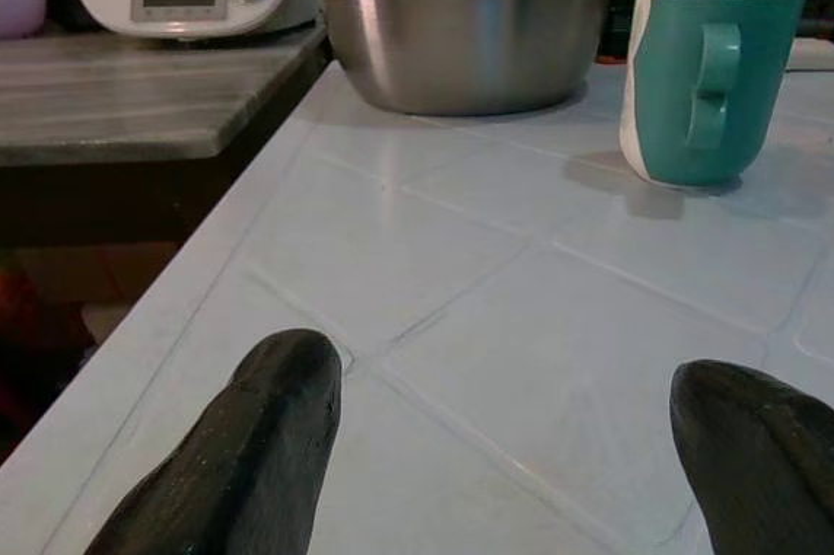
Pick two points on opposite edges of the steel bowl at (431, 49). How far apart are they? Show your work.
True size ≈ 21.2 cm
Edge pixels: (334, 49), (595, 49)
Size in pixels = 595 − 334 = 261 px
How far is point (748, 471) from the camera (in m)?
0.078
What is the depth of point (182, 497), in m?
0.062
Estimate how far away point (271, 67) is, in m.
0.630
